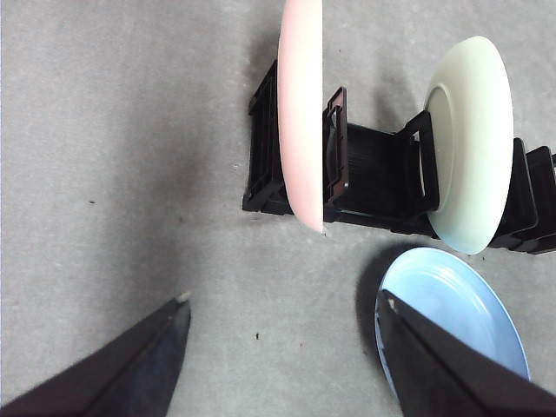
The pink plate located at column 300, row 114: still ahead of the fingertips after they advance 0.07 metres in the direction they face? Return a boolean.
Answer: true
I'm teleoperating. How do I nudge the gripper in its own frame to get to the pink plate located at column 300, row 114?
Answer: The TCP reaches the pink plate located at column 300, row 114 after a tool-frame translation of 0.008 metres to the right, 0.041 metres up and 0.138 metres forward.
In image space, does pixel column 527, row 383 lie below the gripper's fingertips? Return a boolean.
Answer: True.
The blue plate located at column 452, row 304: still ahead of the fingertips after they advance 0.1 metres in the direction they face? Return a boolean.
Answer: true
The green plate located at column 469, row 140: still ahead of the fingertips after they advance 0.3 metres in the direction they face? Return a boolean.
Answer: false
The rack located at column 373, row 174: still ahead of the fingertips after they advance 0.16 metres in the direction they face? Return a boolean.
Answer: true
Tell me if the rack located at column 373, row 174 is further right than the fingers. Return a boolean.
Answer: true
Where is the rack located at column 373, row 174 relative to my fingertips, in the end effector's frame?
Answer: In the gripper's frame, the offset from the fingertips to the rack located at column 373, row 174 is 0.100 metres to the right, 0.048 metres down and 0.326 metres forward.
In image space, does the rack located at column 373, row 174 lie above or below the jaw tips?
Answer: The rack located at column 373, row 174 appears above the jaw tips in the image.
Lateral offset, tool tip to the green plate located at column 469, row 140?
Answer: 0.140 metres to the right to line up with the green plate located at column 469, row 140.
